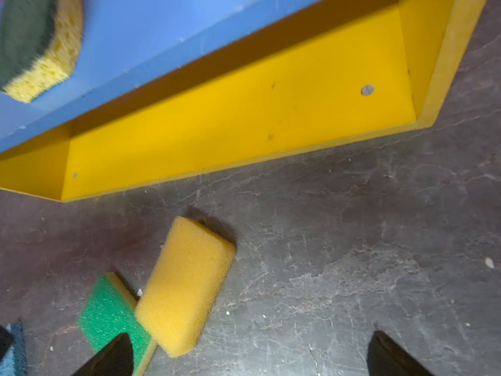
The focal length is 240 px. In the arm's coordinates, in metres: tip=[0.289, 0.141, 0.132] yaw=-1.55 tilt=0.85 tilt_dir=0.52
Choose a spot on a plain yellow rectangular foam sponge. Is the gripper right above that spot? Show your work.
Plain yellow rectangular foam sponge: pixel (197, 257)
Spot straight below the gripper: (318, 314)
Offset right in the picture ≈ -0.106 m
Offset up in the picture ≈ 0.044 m
Picture right, in the arm's axes = (cos(yaw), sin(yaw)) = (cos(-1.55), sin(-1.55)) = (0.021, -1.000)
Picture up, in the arm's axes = (-sin(yaw), cos(yaw)) = (1.000, 0.021)
Move = offset right × picture right + offset up × picture up = -0.106 × (0.021, -1.000) + 0.044 × (1.000, 0.021) = (0.042, 0.107) m
New position = tip + move = (0.289, 0.141) + (0.042, 0.107) = (0.331, 0.248) m
Distance to move = √(0.042² + 0.107²) = 0.115 m
Lined up (within 0.02 m)? 0.115 ≥ 0.02, so no
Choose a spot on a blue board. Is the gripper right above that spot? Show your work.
Blue board: pixel (144, 38)
Spot straight below the gripper: (318, 314)
Offset right in the picture ≈ -0.052 m
Offset up in the picture ≈ 0.144 m
Picture right, in the arm's axes = (cos(yaw), sin(yaw)) = (cos(-1.55), sin(-1.55)) = (0.021, -1.000)
Picture up, in the arm's axes = (-sin(yaw), cos(yaw)) = (1.000, 0.021)
Move = offset right × picture right + offset up × picture up = -0.052 × (0.021, -1.000) + 0.144 × (1.000, 0.021) = (0.143, 0.055) m
New position = tip + move = (0.289, 0.141) + (0.143, 0.055) = (0.432, 0.196) m
Distance to move = √(0.143² + 0.055²) = 0.153 m
Lined up (within 0.02 m)? 0.153 ≥ 0.02, so no
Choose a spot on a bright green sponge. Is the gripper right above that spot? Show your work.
Bright green sponge: pixel (108, 316)
Spot straight below the gripper: (318, 314)
Offset right in the picture ≈ -0.237 m
Offset up in the picture ≈ -0.015 m
Picture right, in the arm's axes = (cos(yaw), sin(yaw)) = (cos(-1.55), sin(-1.55)) = (0.021, -1.000)
Picture up, in the arm's axes = (-sin(yaw), cos(yaw)) = (1.000, 0.021)
Move = offset right × picture right + offset up × picture up = -0.237 × (0.021, -1.000) + (-0.015) × (1.000, 0.021) = (-0.020, 0.237) m
New position = tip + move = (0.289, 0.141) + (-0.020, 0.237) = (0.269, 0.378) m
Distance to move = √((-0.020)² + 0.237²) = 0.238 m
Lined up (within 0.02 m)? 0.238 ≥ 0.02, so no
